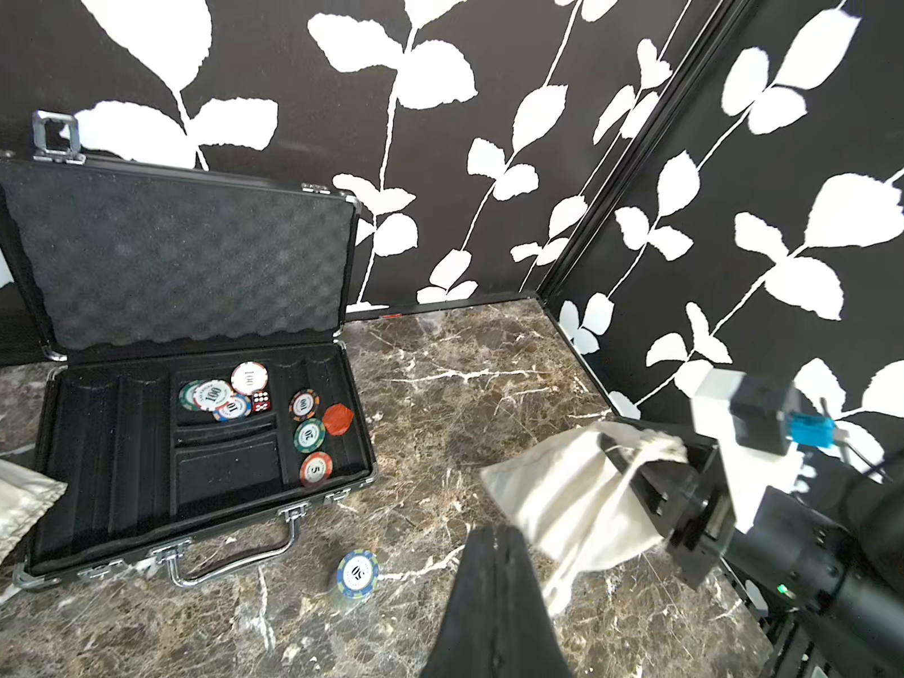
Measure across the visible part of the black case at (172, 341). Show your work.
Physical size: about 37.3 cm
Edges: (161, 167), (189, 585)
Size in pixels = sqrt((189 - 161)^2 + (585 - 167)^2) = 419 px
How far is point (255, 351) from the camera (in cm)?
49.8
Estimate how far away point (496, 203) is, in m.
0.667
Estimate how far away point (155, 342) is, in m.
0.446
